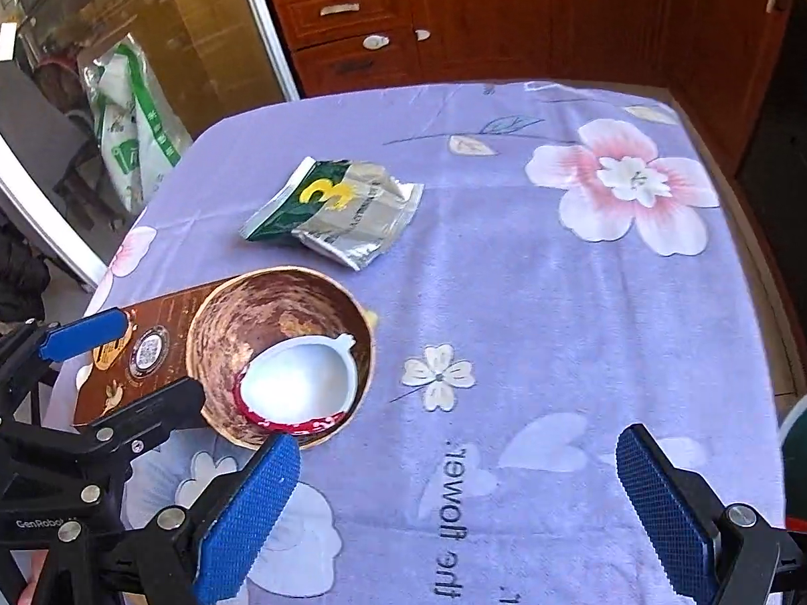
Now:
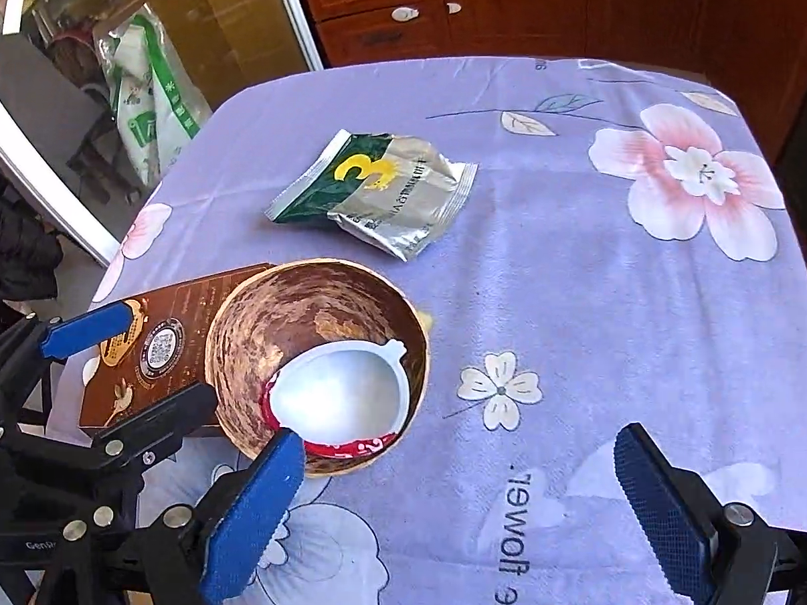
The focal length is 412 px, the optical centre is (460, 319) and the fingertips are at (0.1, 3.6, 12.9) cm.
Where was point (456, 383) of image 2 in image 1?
[400, 372]
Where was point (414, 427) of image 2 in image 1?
[363, 410]
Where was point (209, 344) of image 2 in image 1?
[189, 340]
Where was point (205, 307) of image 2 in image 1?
[187, 315]
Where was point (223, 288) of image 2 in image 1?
[203, 297]
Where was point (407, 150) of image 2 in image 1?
[364, 174]
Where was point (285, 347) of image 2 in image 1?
[254, 345]
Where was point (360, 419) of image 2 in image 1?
[315, 401]
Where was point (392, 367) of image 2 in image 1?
[342, 356]
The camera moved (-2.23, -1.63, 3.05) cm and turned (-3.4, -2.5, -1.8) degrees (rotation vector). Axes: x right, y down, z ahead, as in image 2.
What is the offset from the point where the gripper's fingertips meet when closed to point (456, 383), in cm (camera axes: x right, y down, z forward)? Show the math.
In image 1: (400, 372)
Lens distortion: small
Without the rotation = (400, 372) rotated by (3.4, 2.5, 1.8) degrees = (417, 345)
Shift in x = 417 − 456 = -39 px
Pixels from centre = 417 − 460 = -43 px
Depth = (focal length × move right − pixels from centre × move ahead) ÷ shift = (412 × (-2.23) − (-43) × 3.05) ÷ (-39) = (-918.76 − (-131.15)) ÷ (-39) = -787.61 ÷ (-39) = 20.2 cm
Right of the camera = (x − centre x) × depth ÷ focal length = (456 − 460) × 20.2 ÷ 412 = -0.2 cm
Down from the camera = (y − centre y) × depth ÷ focal length = (383 − 319) × 20.2 ÷ 412 = 3.1 cm
From the fingertips = (right, down, depth) − fingertips = (-0.2, 3.1, 20.2) − (0.1, 3.6, 12.9) = (-0.3, -0.5, 7.3) cm
Between the fingers? no
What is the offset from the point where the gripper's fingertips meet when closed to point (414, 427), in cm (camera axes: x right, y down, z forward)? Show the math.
In image 1: (363, 410)
Lens distortion: small
Without the rotation = (363, 410) rotated by (3.4, 2.5, 1.8) degrees = (380, 381)
Shift in y = 381 − 427 = -46 px
Pixels from centre = 381 − 319 = 62 px
Depth = (focal length × move down − pixels from centre × move ahead) ÷ shift = (412 × (-1.63) − 62 × 3.05) ÷ (-46) = (-671.56 − 189.1) ÷ (-46) = -860.66 ÷ (-46) = 18.7 cm
Right of the camera ≈ -2.1 cm
Down from the camera ≈ 5.1 cm
From the fingertips = (right, down, depth) − fingertips = (-2.1, 5.1, 18.7) − (0.1, 3.6, 12.9) = (-2.2, 1.5, 5.8) cm
Between the fingers? no
